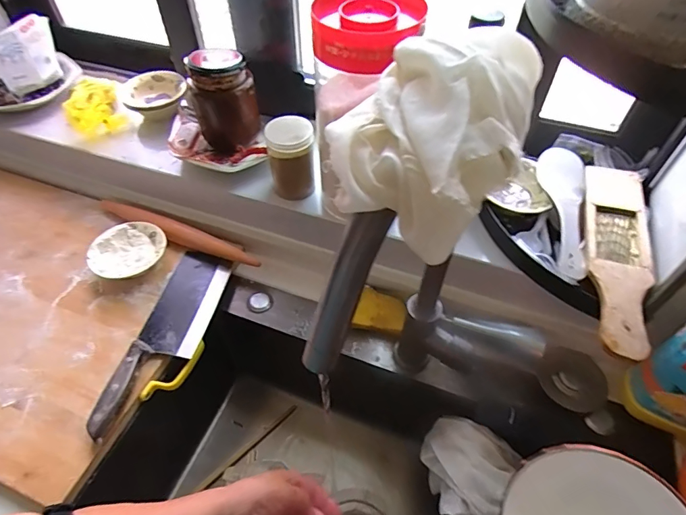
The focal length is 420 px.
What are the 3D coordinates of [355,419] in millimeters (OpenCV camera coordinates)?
(21, 277, 725)

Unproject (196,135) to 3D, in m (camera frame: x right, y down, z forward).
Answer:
(-0.238, -0.197, 0.677)

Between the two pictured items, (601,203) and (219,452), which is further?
(219,452)

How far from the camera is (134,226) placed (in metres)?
0.669

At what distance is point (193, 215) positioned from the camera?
0.709 meters

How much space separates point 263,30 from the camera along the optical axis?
800 millimetres

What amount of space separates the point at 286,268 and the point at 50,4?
28.72 inches

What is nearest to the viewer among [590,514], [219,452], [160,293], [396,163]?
[396,163]

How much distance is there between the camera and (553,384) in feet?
1.815

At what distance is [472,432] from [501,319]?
0.518 feet

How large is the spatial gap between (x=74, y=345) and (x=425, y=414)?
54.0 centimetres

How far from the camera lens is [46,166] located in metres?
0.761

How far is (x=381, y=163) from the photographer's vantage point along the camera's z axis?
0.697 ft

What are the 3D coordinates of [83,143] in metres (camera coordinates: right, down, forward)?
(-0.443, -0.194, 0.710)

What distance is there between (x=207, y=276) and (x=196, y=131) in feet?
0.784

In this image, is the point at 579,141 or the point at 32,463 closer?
the point at 32,463

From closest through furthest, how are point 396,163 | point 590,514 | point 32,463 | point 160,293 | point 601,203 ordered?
1. point 396,163
2. point 590,514
3. point 32,463
4. point 601,203
5. point 160,293

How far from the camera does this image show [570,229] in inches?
20.67

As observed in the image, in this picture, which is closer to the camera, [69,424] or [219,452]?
[69,424]

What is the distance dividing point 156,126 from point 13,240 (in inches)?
12.11

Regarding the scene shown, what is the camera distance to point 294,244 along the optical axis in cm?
68.9

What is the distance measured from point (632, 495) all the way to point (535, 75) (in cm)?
33.6

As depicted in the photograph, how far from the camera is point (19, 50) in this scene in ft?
2.378
